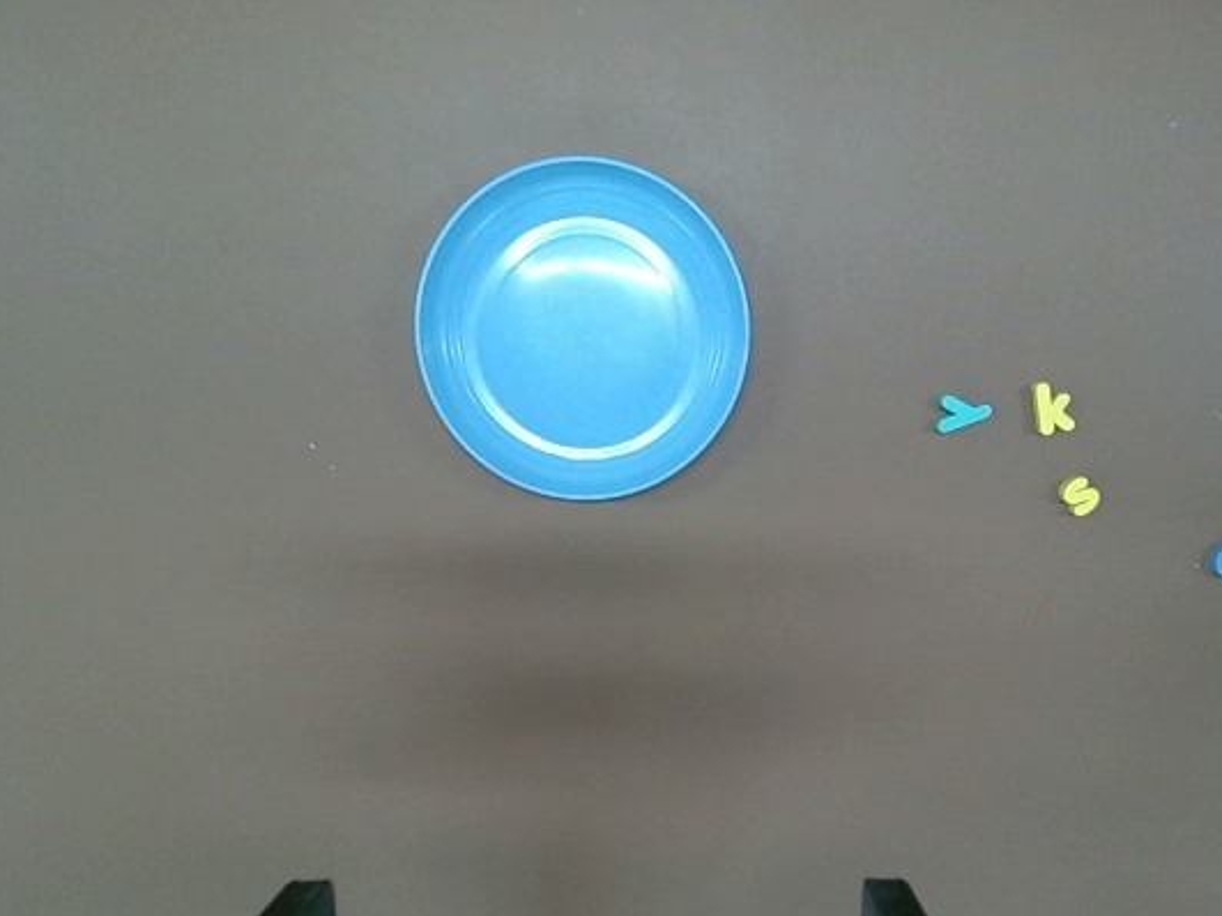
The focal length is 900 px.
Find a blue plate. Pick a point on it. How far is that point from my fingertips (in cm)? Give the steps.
Where the fingertips would meet: pixel (602, 899), depth ~ 16.4 cm
Blue plate: pixel (583, 304), depth ~ 54.0 cm
Ahead = object depth - fingertip depth = 54.0 - 16.4 = 37.6 cm
Right of the fingertips ~ -3.5 cm
Down from the fingertips ~ -21.8 cm
Straight-line distance = sqrt(ahead**2 + right**2 + down**2) = sqrt(37.6**2 + (-3.5)**2 + (-21.8)**2) = 43.6 cm
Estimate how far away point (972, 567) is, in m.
0.593
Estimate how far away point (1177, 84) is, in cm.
52.3
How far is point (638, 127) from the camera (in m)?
0.523
